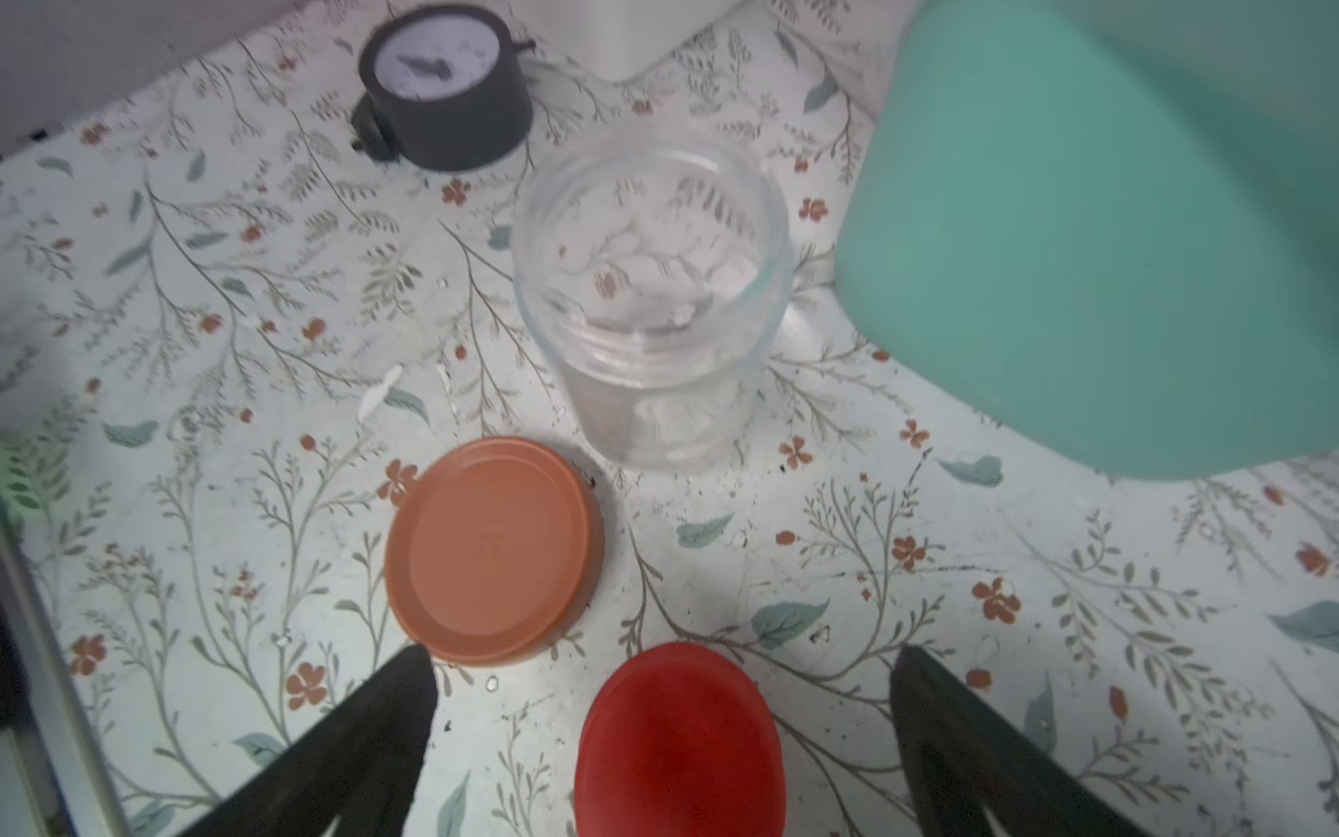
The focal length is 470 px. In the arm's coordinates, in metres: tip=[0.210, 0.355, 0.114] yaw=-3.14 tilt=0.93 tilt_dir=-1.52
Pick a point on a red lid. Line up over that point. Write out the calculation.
Red lid: pixel (681, 755)
Spot straight below the gripper: (677, 671)
Error right in the picture ≈ 0.002 m
Error up in the picture ≈ -0.021 m
Picture right, in the arm's axes = (cos(yaw), sin(yaw)) = (cos(-3.14), sin(-3.14)) = (-1.000, -0.002)
Picture up, in the arm's axes = (-sin(yaw), cos(yaw)) = (0.002, -1.000)
Move = error right · picture right + error up · picture up = 0.002 · (-1.000, -0.002) + (-0.021) · (0.002, -1.000) = (-0.002, 0.021) m
Target = tip + move = (0.210, 0.355) + (-0.002, 0.021) = (0.208, 0.376) m
Distance to move = √((-0.002)² + 0.021²) = 0.021 m
Lined up to begin with (within 0.02 m)? 0.021 ≥ 0.02, so no
